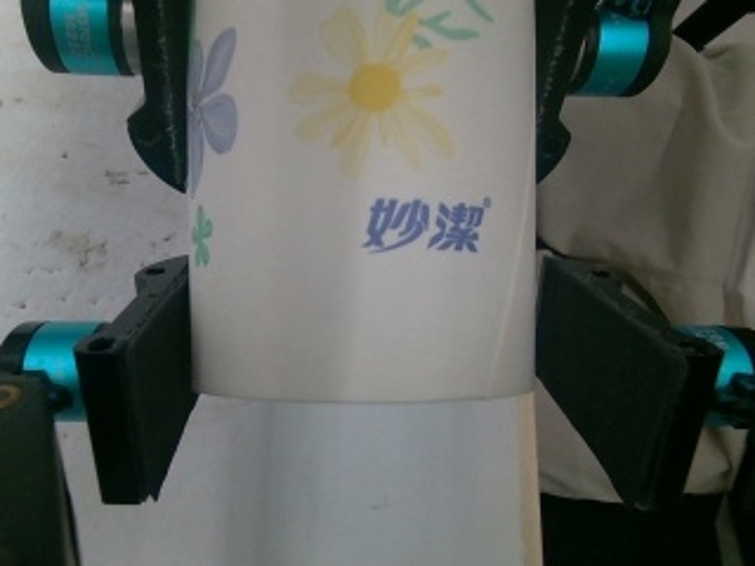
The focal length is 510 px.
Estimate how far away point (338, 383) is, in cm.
7.1
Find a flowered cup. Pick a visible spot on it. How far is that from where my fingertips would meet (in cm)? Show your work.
Where the fingertips would meet: at (369, 316), depth ~ 11.4 cm
Flowered cup: at (362, 182), depth ~ 5.9 cm
Ahead = object depth - fingertip depth = 5.9 - 11.4 = -5.5 cm
Right of the fingertips ~ -0.5 cm
Down from the fingertips ~ -1.9 cm
Distance = sqrt(ahead**2 + right**2 + down**2) = sqrt((-5.5)**2 + (-0.5)**2 + (-1.9)**2) = 5.8 cm
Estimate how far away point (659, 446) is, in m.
0.069
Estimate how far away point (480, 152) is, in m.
0.064
